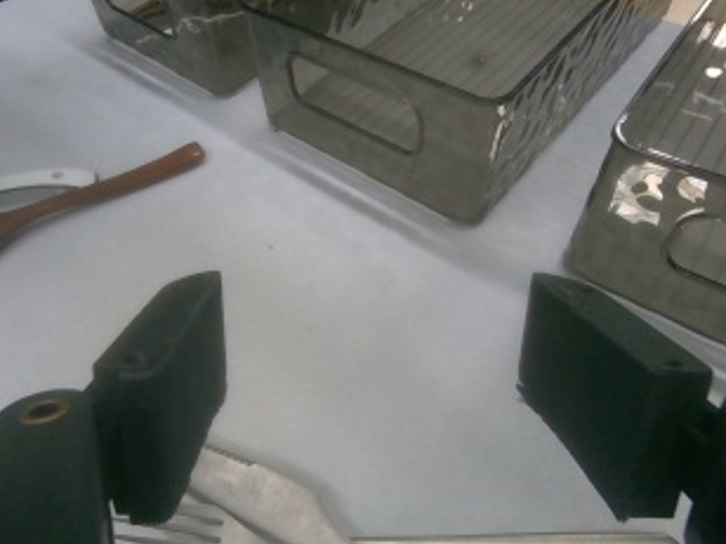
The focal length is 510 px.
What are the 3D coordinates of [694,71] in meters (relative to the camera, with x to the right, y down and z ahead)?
(0.204, -0.124, 0.330)

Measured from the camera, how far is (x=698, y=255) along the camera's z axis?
0.248 meters

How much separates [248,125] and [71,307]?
0.151 m

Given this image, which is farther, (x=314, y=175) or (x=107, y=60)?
(x=107, y=60)

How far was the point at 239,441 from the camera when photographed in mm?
203

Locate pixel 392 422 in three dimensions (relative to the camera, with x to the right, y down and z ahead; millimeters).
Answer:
(11, 60, 207)

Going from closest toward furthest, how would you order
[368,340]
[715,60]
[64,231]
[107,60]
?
1. [368,340]
2. [64,231]
3. [715,60]
4. [107,60]

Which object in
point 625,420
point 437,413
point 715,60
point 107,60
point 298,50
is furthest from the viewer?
point 107,60

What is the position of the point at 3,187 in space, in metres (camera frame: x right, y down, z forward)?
(-0.211, -0.050, 0.284)

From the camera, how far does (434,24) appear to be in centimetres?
37.2

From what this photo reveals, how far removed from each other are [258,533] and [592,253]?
17.6 centimetres

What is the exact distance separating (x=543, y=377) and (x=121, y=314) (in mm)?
207

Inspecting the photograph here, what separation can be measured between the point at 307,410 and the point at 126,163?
0.645 feet

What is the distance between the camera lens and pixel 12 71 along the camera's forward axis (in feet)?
1.199

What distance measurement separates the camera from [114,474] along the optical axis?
0.219 feet

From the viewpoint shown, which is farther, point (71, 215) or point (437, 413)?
point (71, 215)

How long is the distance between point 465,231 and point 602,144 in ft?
0.336

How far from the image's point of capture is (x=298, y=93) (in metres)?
0.275

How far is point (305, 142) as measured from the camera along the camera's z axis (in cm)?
30.5

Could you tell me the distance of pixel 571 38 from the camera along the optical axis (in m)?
0.228

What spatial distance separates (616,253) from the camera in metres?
0.219

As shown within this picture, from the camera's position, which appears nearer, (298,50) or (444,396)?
(444,396)

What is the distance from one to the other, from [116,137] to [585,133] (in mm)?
285
